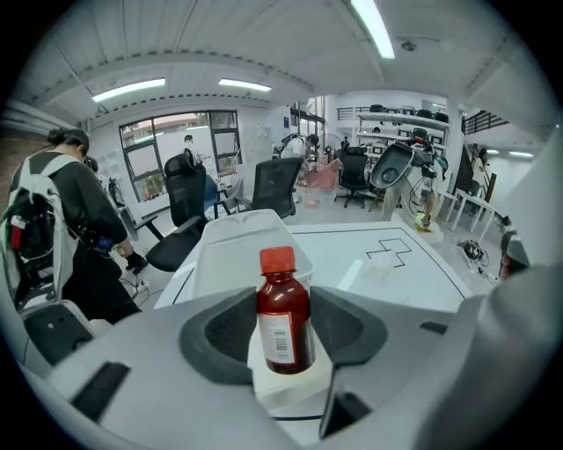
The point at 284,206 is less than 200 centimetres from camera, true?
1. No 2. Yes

2. Yes

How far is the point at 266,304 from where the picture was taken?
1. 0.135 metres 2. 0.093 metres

2. 0.093 metres

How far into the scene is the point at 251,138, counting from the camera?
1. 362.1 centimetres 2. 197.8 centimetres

1. 362.1 centimetres

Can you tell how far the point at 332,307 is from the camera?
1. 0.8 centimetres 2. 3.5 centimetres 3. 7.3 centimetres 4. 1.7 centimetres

3. 7.3 centimetres

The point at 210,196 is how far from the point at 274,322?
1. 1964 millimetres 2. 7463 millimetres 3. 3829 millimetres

1. 1964 millimetres

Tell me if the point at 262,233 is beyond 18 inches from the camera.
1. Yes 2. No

2. No

